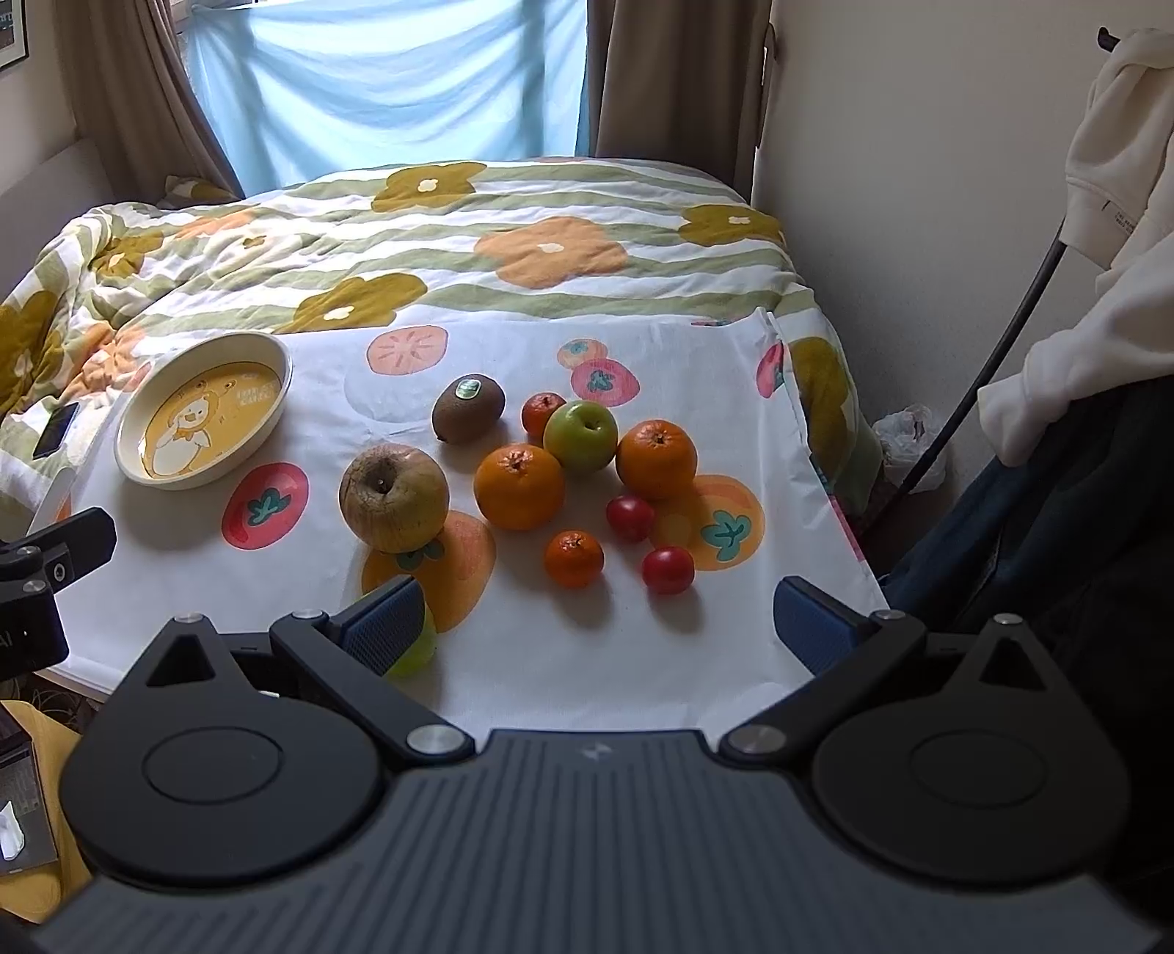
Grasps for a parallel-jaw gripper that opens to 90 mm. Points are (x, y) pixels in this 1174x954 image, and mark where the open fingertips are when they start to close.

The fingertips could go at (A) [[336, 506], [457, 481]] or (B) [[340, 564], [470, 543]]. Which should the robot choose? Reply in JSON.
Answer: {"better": "A", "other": "slips"}

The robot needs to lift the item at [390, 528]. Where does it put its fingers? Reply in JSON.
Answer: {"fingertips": [[335, 531], [459, 480]]}

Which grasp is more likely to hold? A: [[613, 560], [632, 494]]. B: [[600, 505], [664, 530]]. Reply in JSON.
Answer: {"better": "B", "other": "blocked"}

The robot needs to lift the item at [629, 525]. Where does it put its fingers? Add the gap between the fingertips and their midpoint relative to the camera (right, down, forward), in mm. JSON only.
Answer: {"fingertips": [[594, 529], [663, 522]], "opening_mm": 48, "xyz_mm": [24, 49, 367]}

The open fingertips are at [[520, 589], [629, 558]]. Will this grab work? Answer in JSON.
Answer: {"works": true}

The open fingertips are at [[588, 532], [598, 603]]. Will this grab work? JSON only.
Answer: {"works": true}

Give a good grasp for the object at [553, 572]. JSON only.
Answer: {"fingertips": [[528, 567], [618, 569]]}

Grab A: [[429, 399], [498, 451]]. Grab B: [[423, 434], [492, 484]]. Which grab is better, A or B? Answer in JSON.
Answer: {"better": "A", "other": "slips"}

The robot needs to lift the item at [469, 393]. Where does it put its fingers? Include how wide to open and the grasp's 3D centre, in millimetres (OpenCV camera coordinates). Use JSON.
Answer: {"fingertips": [[432, 397], [511, 443]], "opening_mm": 87, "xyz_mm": [-97, -28, 423]}

